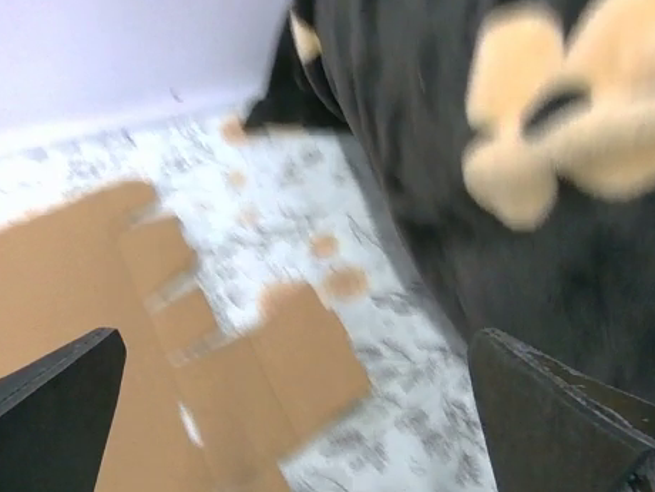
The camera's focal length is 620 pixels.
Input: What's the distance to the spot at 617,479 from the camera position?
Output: 82 mm.
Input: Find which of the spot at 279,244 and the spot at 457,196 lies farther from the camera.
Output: The spot at 279,244.
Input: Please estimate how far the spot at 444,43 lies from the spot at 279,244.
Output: 192 mm.
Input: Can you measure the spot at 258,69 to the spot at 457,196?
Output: 348 mm.
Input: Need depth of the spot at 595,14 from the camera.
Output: 219 mm.
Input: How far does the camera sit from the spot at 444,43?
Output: 282 mm.
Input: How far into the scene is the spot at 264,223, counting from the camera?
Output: 444 mm.
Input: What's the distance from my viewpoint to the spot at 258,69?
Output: 581 mm.
